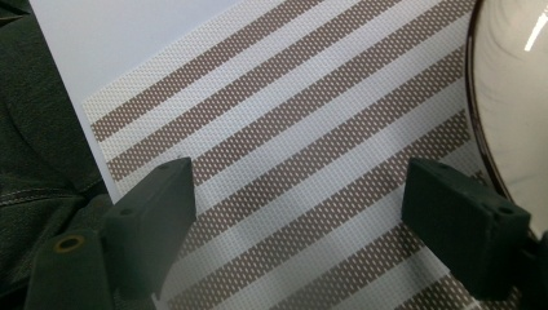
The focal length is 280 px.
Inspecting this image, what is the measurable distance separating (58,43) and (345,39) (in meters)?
0.155

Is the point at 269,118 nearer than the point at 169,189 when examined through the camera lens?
No

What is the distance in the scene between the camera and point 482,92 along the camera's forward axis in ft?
0.319

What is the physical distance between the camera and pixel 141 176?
0.128 meters

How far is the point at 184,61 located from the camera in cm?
13.9

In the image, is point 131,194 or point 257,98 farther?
point 257,98

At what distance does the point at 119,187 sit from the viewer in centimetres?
12.8

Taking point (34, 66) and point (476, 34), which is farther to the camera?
point (34, 66)

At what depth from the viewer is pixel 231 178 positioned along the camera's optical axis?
122mm

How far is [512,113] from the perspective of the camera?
0.102m

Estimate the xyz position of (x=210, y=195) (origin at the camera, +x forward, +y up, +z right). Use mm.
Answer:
(121, -18, -27)

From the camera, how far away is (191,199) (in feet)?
0.362

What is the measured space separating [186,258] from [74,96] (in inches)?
4.09

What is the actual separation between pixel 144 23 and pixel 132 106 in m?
0.048

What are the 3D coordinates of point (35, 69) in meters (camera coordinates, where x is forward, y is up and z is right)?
(0.276, 0.085, -0.235)

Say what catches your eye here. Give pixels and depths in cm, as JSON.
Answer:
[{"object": "plate", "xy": [511, 97], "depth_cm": 10.4}, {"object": "dark denim fabric", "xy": [40, 144], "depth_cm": 27.9}]

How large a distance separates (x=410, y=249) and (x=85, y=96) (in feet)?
0.547

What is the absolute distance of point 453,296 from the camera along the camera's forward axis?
10.0 centimetres
